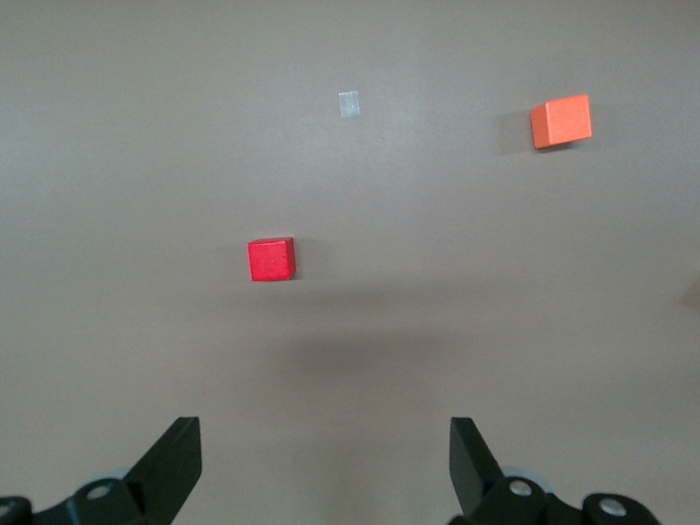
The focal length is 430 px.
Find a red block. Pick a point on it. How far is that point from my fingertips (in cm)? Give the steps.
Where the fingertips would meet: pixel (326, 427), depth ≈ 16.4 cm
Red block: pixel (270, 256), depth ≈ 51.3 cm
Ahead = object depth - fingertip depth = 51.3 - 16.4 = 34.9 cm
Right of the fingertips ≈ -9.0 cm
Down from the fingertips ≈ -7.5 cm
Distance = √(ahead² + right² + down²) = √(34.9² + (-9.0)² + (-7.5)²) = 36.8 cm
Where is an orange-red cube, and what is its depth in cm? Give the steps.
Pixel: (560, 120)
Edges: (557, 100), (565, 143)
Apparent size = √((565 - 557)² + (143 - 100)²) = 44 px
Physical size ≈ 5.0 cm
Depth = focal length × physical size / apparent size = 430 × 5.0 / 44 = 48.9 cm
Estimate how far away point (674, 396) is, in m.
0.586
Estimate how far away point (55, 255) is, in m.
0.578
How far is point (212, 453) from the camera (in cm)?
62.0
